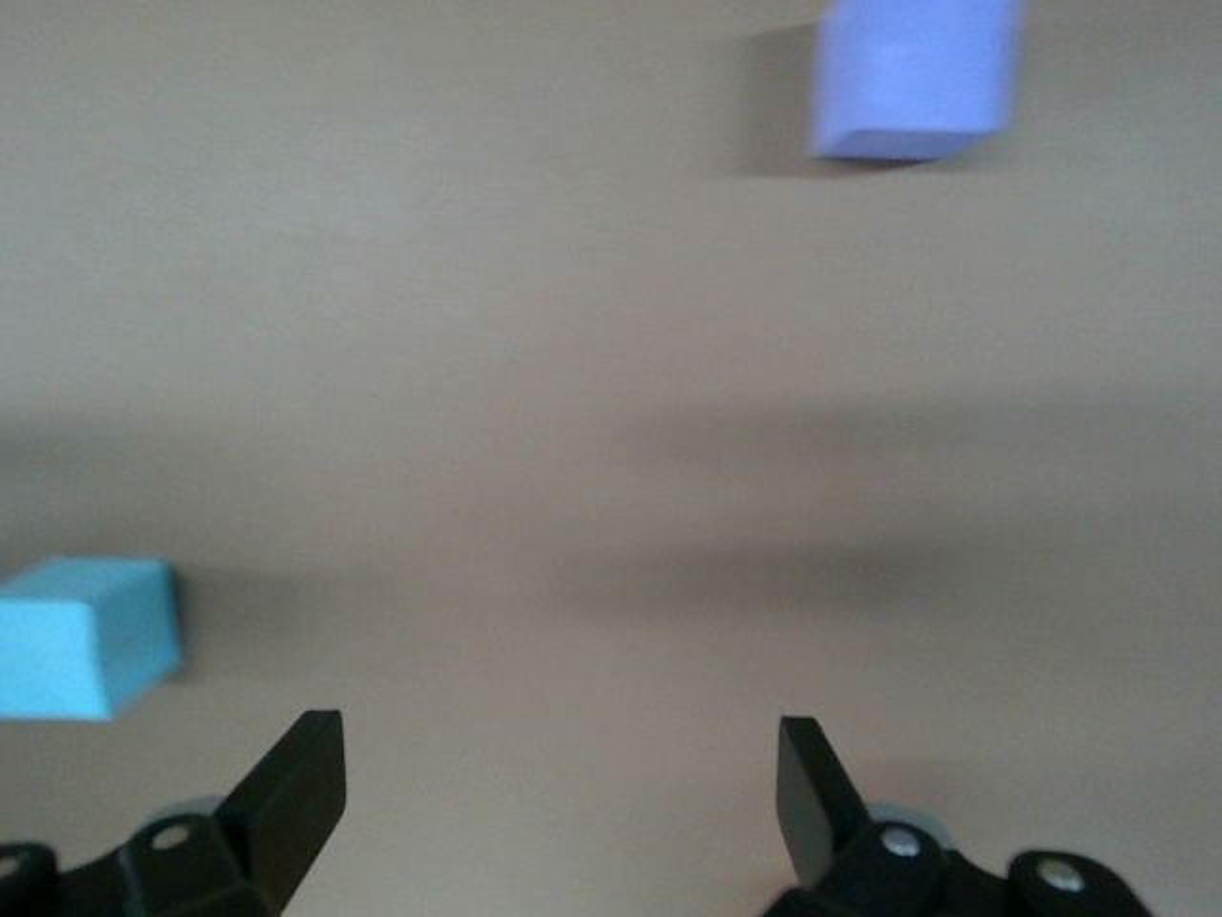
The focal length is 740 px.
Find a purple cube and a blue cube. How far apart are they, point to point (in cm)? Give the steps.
Purple cube: at (915, 79), depth ≈ 29.1 cm
Blue cube: at (86, 637), depth ≈ 35.0 cm
Gap in the image plane ≈ 44.1 cm
Depth gap = 35.0 − 29.1 = 5.9 cm
Distance = √(gap in the image plane² + depth gap²) = √(44.1² + 5.9²) = 44.5 cm
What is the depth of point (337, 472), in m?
0.392
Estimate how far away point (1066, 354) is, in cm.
37.0
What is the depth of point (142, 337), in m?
0.378
